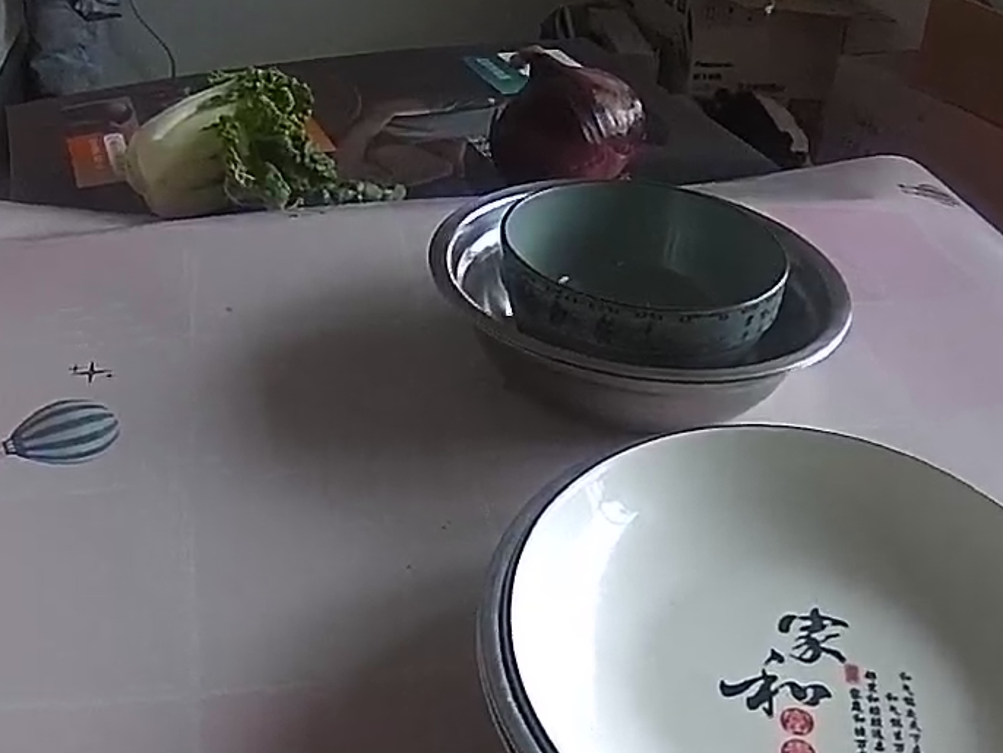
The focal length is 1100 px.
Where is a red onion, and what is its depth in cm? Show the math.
Position in the image: (572, 125)
Edges: (501, 108), (633, 152)
Apparent span = √((633 - 501)² + (152 - 108)²) = 139 px
Real span ≈ 8.8 cm
Depth = focal length × real span / apparent span = 1100 × 8.8 / 139 = 69.6 cm
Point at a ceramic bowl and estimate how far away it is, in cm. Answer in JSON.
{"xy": [727, 613], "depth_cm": 32.7}
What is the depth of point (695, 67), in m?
1.615
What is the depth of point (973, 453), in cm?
42.1
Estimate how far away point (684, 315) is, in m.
0.379
